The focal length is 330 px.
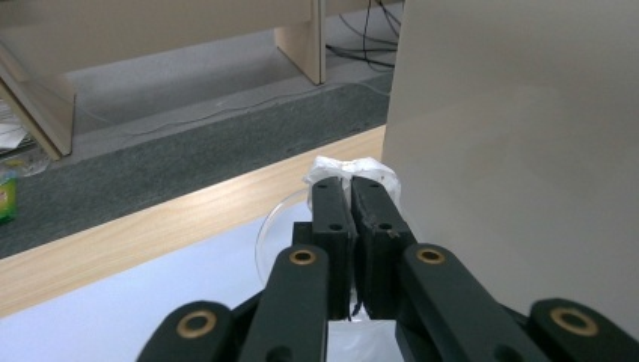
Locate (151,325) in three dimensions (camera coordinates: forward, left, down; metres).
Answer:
(0.207, 0.106, 0.092)

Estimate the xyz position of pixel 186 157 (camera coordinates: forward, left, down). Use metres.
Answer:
(1.321, 0.535, -0.092)

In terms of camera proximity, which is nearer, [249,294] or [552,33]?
[552,33]

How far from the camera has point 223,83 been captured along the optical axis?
1755 mm

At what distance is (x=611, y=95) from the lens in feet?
0.259

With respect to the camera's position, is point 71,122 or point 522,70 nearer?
point 522,70

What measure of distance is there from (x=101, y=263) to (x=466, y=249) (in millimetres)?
271

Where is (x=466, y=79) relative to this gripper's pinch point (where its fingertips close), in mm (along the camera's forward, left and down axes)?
(3, -42, -43)

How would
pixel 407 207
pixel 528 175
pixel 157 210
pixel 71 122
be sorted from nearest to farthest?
1. pixel 528 175
2. pixel 407 207
3. pixel 157 210
4. pixel 71 122

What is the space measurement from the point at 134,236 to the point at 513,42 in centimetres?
29.8

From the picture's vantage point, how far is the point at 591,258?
9.7cm

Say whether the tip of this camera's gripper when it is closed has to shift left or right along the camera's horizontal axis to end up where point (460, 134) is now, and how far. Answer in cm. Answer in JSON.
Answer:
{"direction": "right", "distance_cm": 4.5}

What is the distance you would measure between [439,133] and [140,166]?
137.3cm

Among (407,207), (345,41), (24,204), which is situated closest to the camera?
(407,207)

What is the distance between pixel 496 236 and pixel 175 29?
145.0 centimetres

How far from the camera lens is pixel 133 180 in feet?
4.054

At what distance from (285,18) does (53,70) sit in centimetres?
92.2

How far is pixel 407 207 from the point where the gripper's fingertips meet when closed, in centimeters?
8.3

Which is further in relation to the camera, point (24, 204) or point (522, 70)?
point (24, 204)

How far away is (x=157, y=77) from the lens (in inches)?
71.29

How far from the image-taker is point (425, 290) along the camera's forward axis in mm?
61

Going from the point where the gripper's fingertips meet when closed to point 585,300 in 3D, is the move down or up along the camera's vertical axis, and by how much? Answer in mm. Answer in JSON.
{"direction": "down", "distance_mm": 32}

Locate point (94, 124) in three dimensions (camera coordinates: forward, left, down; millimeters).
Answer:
(1502, 1038, -260)

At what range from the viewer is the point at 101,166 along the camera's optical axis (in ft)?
4.248

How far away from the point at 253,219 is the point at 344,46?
1794 mm

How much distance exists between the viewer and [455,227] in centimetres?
15.1

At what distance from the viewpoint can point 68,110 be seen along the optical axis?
4.951 feet
